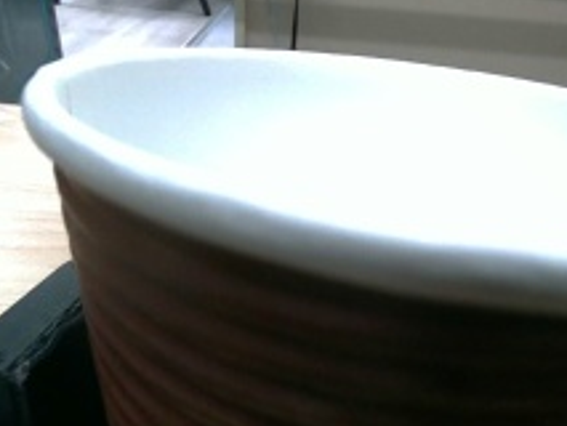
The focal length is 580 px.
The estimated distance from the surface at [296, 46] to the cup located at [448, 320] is 1362 millimeters.
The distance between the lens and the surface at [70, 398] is 73 millimeters.
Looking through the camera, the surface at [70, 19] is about 2828 millimeters away.
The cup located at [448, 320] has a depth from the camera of 41 millimeters.
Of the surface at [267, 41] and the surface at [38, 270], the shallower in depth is the surface at [38, 270].
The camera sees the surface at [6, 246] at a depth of 232 millimeters.
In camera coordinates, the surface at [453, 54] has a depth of 1324 millimeters.
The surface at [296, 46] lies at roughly 1346 millimeters from the camera.
